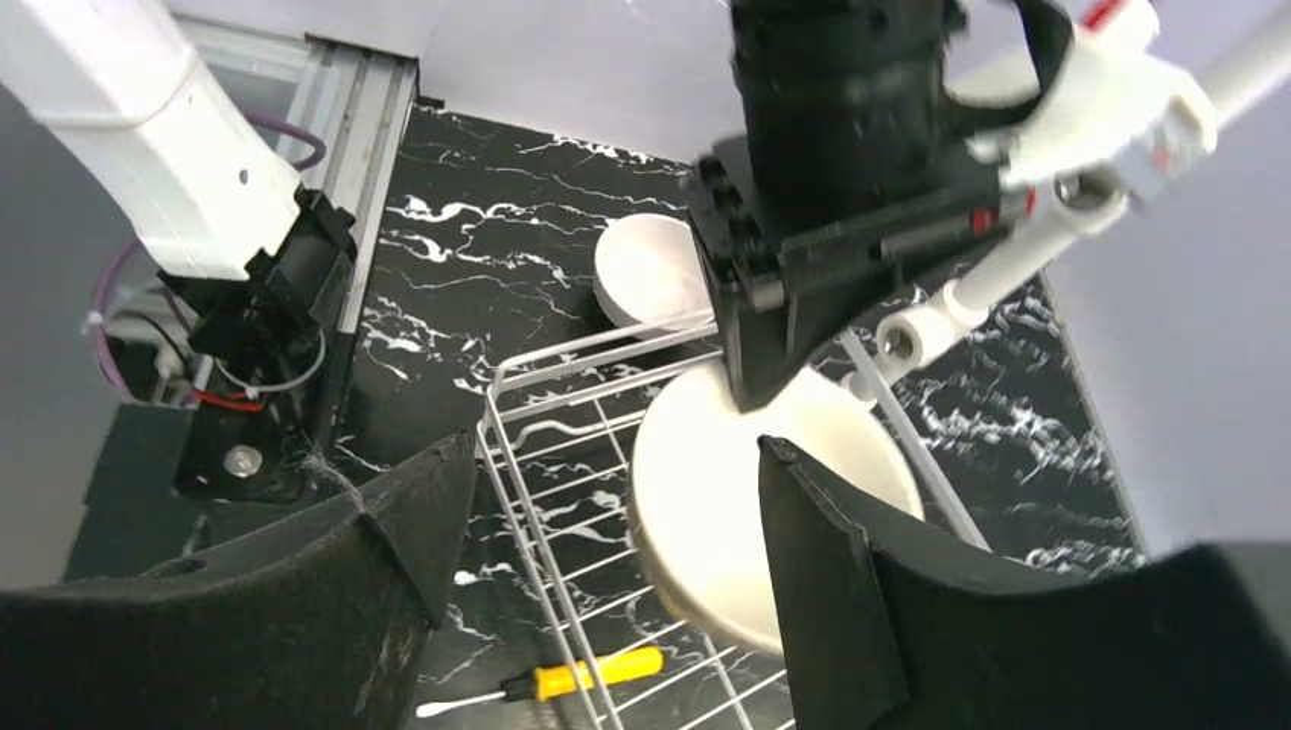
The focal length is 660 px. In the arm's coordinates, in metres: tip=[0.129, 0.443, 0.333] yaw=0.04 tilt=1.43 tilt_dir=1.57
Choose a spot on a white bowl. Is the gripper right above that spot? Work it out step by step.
White bowl: at (691, 502)
Where the gripper would land: (480, 654)
Error right in the image ~ 0.056 m
Error up in the image ~ 0.027 m
Image right, in the arm's axes = (cos(yaw), sin(yaw)) = (cos(0.04), sin(0.04)) = (0.999, 0.040)
Image up, in the arm's axes = (-sin(yaw), cos(yaw)) = (-0.040, 0.999)
Move = error right * image right + error up * image up = 0.056 * (0.999, 0.040) + 0.027 * (-0.040, 0.999) = (0.055, 0.029) m
New position = tip + move = (0.129, 0.443) + (0.055, 0.029) = (0.184, 0.472) m
Length of the move = sqrt(0.055**2 + 0.029**2) = 0.062 m
Lined up (within 0.02 m)? 0.062 >= 0.02, so no
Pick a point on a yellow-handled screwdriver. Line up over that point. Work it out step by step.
Yellow-handled screwdriver: at (548, 683)
Where the gripper would land: (480, 654)
Error right in the image ~ 0.040 m
Error up in the image ~ -0.017 m
Image right, in the arm's axes = (cos(yaw), sin(yaw)) = (cos(0.04), sin(0.04)) = (0.999, 0.040)
Image up, in the arm's axes = (-sin(yaw), cos(yaw)) = (-0.040, 0.999)
Move = error right * image right + error up * image up = 0.040 * (0.999, 0.040) + (-0.017) * (-0.040, 0.999) = (0.041, -0.015) m
New position = tip + move = (0.129, 0.443) + (0.041, -0.015) = (0.170, 0.428) m
Length of the move = sqrt(0.041**2 + (-0.015)**2) = 0.044 m
Lined up before moving (within 0.02 m)? 0.044 >= 0.02, so no
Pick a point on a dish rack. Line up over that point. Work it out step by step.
Dish rack: at (571, 391)
Where the gripper would land: (480, 654)
Error right in the image ~ 0.046 m
Error up in the image ~ 0.187 m
Image right, in the arm's axes = (cos(yaw), sin(yaw)) = (cos(0.04), sin(0.04)) = (0.999, 0.040)
Image up, in the arm's axes = (-sin(yaw), cos(yaw)) = (-0.040, 0.999)
Move = error right * image right + error up * image up = 0.046 * (0.999, 0.040) + 0.187 * (-0.040, 0.999) = (0.038, 0.189) m
New position = tip + move = (0.129, 0.443) + (0.038, 0.189) = (0.167, 0.632) m
Length of the move = sqrt(0.038**2 + 0.189**2) = 0.193 m
Lined up before moving (within 0.02 m)? 0.193 >= 0.02, so no
